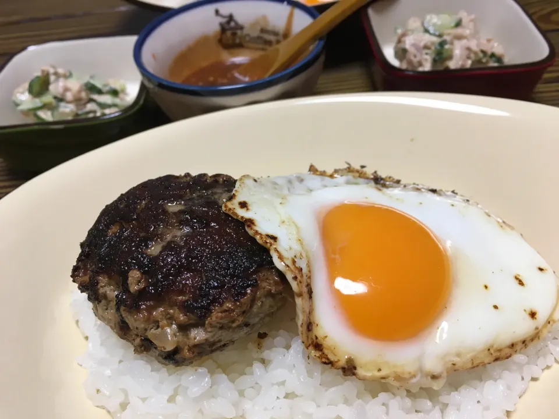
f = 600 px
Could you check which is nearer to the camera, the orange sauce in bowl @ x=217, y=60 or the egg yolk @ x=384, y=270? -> the egg yolk
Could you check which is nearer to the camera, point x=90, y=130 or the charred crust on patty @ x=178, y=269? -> the charred crust on patty @ x=178, y=269
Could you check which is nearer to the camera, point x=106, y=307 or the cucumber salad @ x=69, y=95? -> point x=106, y=307
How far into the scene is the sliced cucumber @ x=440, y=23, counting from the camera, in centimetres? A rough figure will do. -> 33 centimetres
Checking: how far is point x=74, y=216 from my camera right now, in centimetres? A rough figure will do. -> 25 centimetres
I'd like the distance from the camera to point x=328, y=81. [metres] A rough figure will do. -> 0.34 metres
